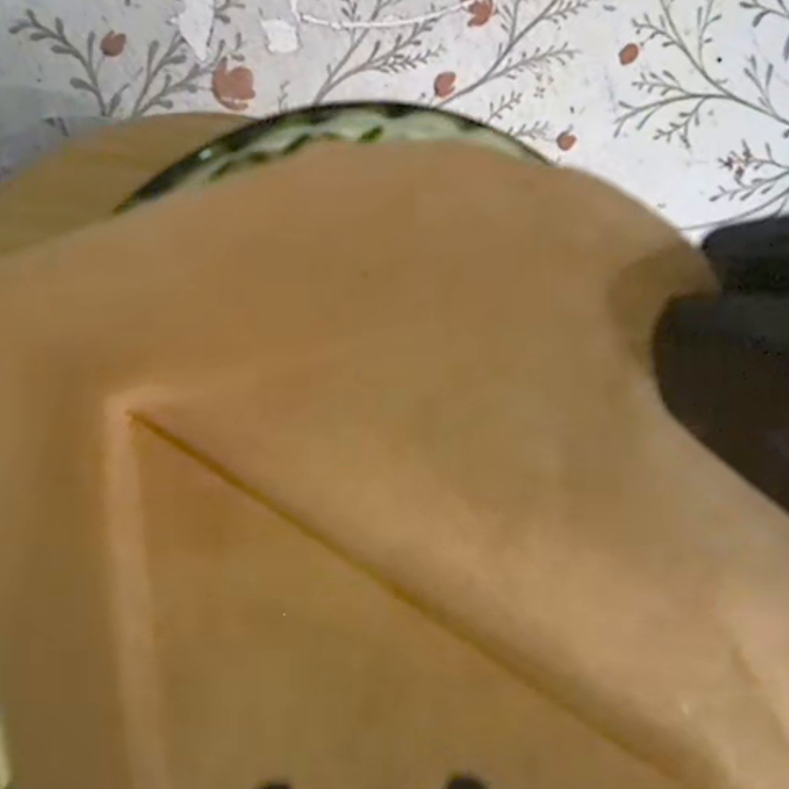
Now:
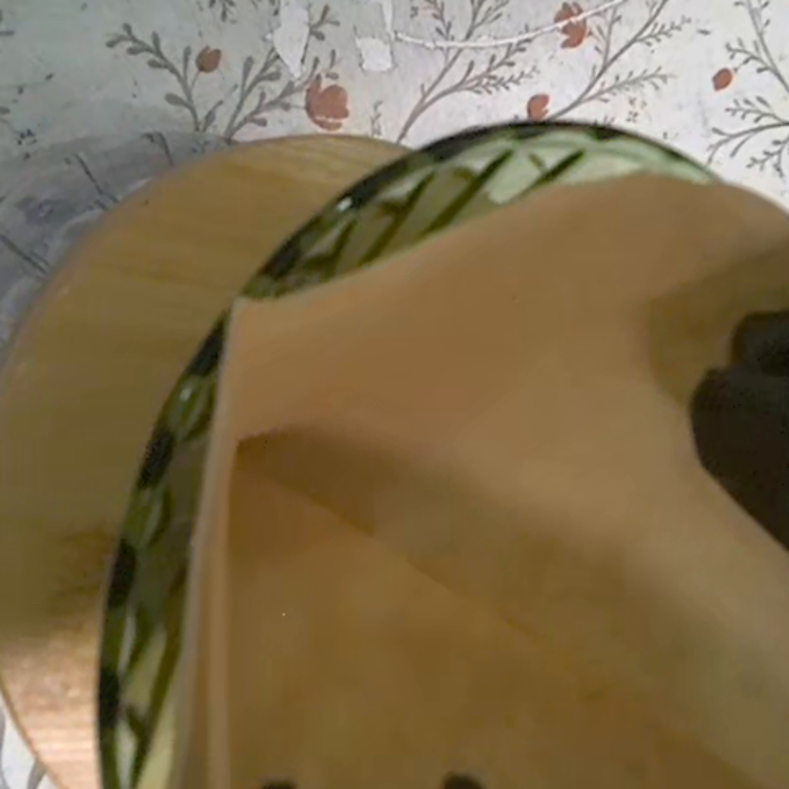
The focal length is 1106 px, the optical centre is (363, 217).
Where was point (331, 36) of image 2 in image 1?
[236, 19]
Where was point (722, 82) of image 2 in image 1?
[629, 57]
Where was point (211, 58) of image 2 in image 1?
[116, 42]
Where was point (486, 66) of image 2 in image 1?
[393, 45]
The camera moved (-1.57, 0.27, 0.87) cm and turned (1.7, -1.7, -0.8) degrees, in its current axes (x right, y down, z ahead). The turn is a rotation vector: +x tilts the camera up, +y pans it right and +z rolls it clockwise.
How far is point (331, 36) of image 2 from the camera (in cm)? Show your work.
Same point in image 1: (236, 19)
Lens distortion: small, but non-square pixels can throw off triangulation
Depth ~ 27.9 cm
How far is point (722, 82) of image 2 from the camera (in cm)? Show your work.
Same point in image 1: (629, 57)
Lens distortion: small, but non-square pixels can throw off triangulation
Depth ~ 34.3 cm
